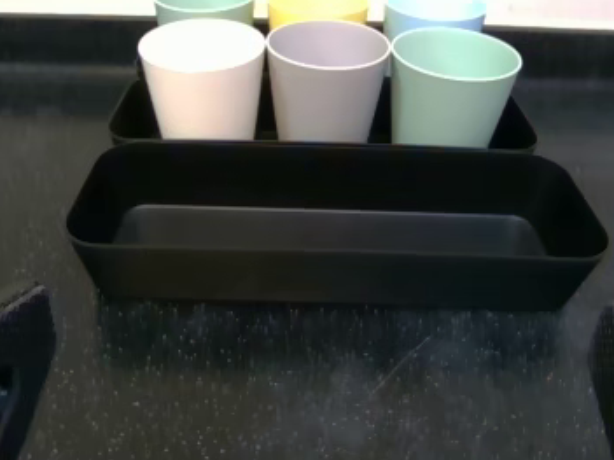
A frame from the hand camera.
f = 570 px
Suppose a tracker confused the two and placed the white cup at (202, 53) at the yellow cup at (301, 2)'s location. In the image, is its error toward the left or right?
Right
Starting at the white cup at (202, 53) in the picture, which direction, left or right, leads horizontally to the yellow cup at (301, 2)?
Right
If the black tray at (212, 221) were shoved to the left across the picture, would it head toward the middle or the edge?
The edge
